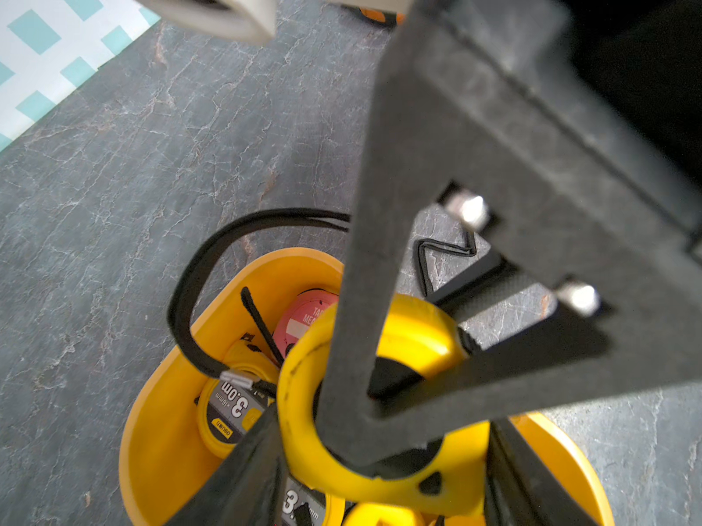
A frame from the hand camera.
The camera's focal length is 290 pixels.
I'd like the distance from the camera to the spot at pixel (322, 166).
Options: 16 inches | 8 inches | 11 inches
11 inches
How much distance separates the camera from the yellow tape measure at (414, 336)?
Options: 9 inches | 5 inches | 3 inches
3 inches
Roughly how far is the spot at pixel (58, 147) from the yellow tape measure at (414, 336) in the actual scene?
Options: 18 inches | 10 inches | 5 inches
18 inches
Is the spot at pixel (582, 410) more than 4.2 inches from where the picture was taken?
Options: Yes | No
Yes
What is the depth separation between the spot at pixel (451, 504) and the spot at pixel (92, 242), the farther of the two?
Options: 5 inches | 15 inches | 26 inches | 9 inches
9 inches
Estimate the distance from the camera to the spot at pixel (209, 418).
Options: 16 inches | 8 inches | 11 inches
8 inches
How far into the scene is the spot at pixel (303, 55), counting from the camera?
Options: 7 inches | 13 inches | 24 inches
13 inches
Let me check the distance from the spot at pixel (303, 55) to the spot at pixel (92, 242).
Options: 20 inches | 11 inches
11 inches
